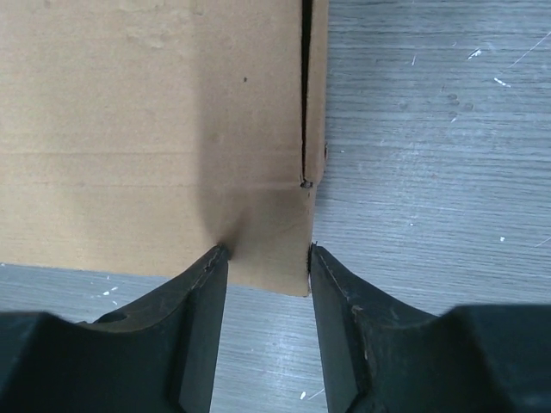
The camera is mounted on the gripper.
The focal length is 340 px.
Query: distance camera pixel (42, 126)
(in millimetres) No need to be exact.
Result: About 148 millimetres.
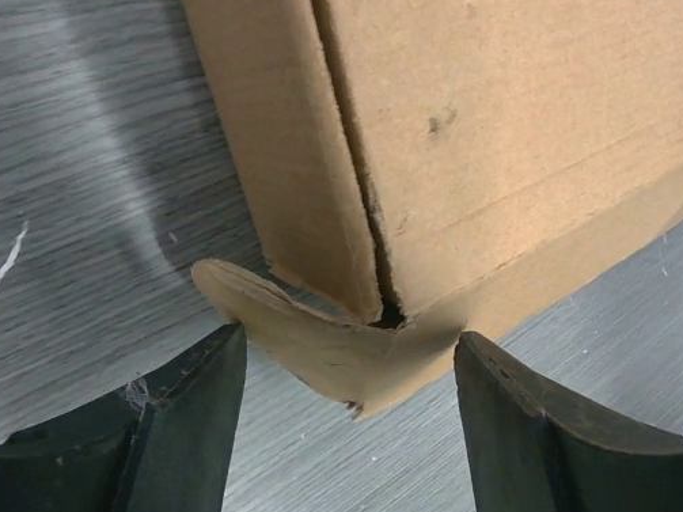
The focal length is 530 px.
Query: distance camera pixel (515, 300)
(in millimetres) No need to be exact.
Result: About 154 millimetres.
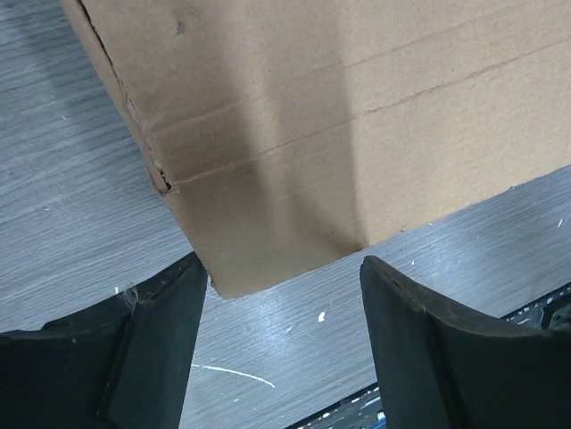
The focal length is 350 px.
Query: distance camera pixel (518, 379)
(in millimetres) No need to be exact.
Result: About 52 millimetres.
